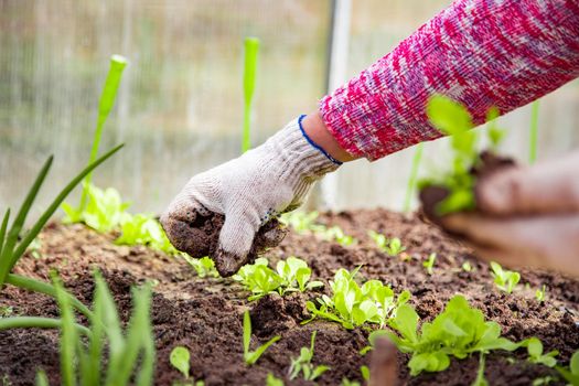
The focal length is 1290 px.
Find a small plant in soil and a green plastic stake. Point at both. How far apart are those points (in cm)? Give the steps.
Small plant in soil: pixel (443, 335), depth: about 111.9 cm
Green plastic stake: pixel (104, 114), depth: about 155.1 cm
Gap in the image plane: about 41.8 cm
Depth gap = 155.1 - 111.9 = 43.2 cm
Straight-line distance = sqrt(gap in the image plane^2 + depth gap^2) = sqrt(41.8^2 + 43.2^2) = 60.1 cm
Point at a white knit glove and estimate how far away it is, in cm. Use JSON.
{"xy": [247, 194], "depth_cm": 126.0}
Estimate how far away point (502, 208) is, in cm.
96.2
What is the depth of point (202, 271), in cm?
141.9
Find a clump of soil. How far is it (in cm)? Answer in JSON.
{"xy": [207, 238], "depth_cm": 128.4}
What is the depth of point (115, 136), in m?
1.926
